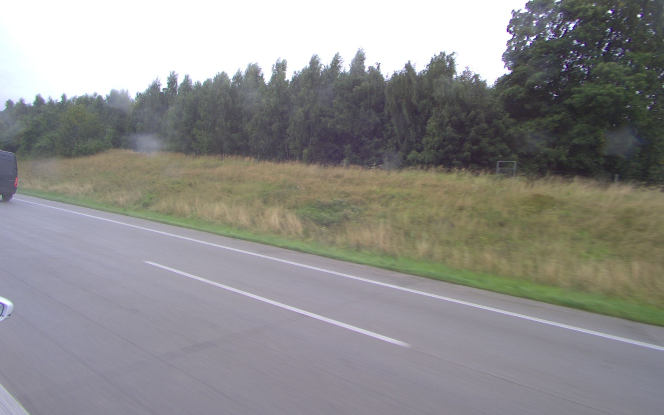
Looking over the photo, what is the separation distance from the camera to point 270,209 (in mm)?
21059

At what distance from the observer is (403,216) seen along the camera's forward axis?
1760 cm

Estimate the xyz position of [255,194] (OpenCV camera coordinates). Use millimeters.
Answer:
(-5577, -1559, 24343)

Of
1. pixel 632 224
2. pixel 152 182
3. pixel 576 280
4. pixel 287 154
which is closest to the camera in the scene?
pixel 576 280

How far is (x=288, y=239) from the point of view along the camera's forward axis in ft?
59.2

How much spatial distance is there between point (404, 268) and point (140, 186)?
28416 millimetres

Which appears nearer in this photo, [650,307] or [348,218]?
[650,307]

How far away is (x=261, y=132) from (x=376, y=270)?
119ft

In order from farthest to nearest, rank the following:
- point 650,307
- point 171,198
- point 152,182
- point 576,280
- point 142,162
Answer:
point 142,162 → point 152,182 → point 171,198 → point 576,280 → point 650,307

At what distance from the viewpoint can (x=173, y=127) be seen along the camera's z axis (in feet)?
178

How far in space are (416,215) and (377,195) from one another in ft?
14.1

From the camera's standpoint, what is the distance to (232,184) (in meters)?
28.7

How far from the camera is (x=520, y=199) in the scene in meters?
18.6

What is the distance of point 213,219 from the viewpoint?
21665 millimetres

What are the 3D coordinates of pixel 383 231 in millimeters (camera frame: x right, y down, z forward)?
(2390, 673, 16403)

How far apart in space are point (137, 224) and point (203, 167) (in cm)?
2112

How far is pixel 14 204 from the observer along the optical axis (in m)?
17.9

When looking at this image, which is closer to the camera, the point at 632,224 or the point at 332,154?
the point at 632,224

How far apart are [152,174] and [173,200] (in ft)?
41.6

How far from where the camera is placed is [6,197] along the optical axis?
697 inches

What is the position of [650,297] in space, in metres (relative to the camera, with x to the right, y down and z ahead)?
(10.21, 2.49, 10.98)

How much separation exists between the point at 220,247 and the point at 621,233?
16072 millimetres

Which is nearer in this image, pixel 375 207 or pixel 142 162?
pixel 375 207
